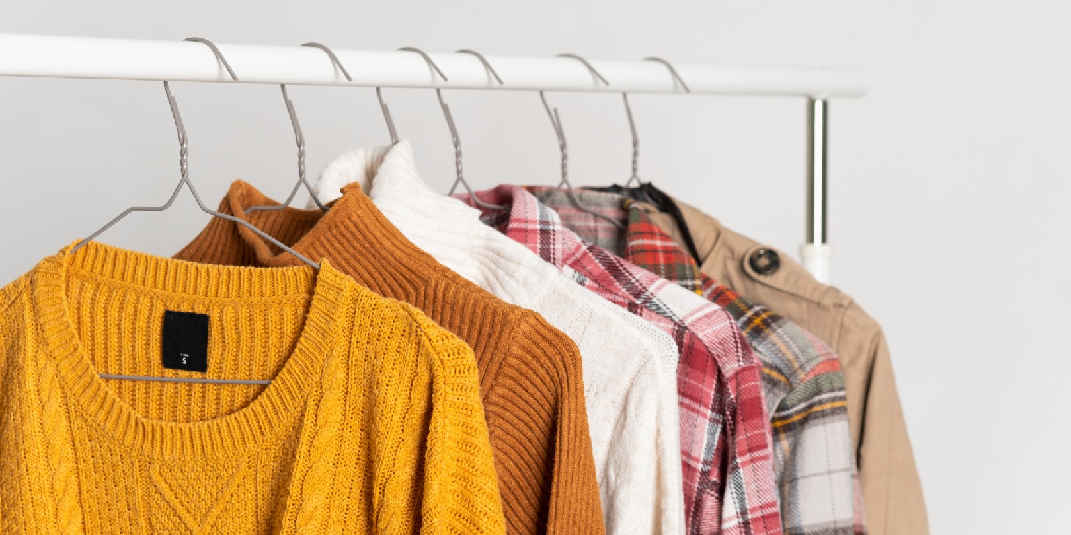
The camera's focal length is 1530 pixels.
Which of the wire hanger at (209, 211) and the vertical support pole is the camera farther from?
the vertical support pole
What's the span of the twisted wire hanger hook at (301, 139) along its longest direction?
109 mm
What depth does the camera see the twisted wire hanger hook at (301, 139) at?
1001 mm
